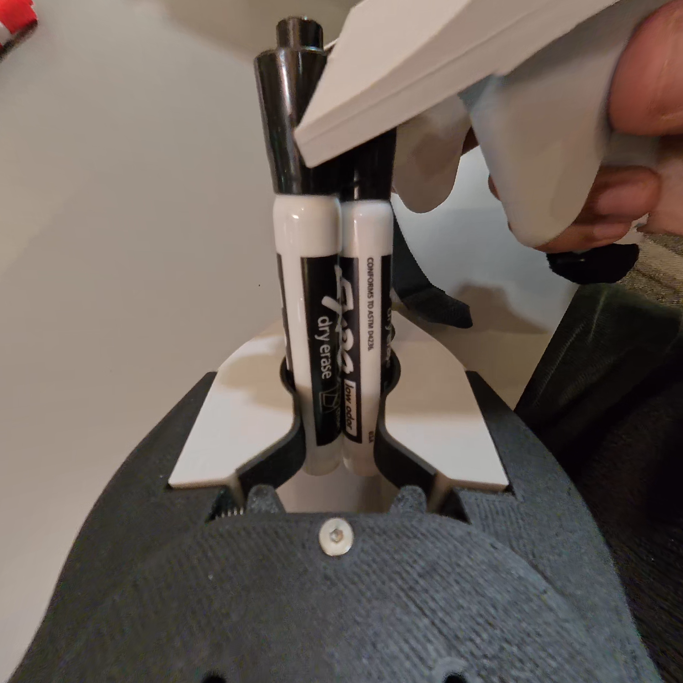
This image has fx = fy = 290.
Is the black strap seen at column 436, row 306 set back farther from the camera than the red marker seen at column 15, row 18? No.
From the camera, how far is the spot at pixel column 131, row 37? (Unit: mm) About 214 mm.
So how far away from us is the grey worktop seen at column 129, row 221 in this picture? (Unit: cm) About 19.0 cm.
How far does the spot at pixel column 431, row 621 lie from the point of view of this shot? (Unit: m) About 0.041 m.
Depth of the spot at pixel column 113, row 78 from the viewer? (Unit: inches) About 8.2 in.
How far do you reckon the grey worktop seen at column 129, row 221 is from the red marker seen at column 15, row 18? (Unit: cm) About 18.2 cm.
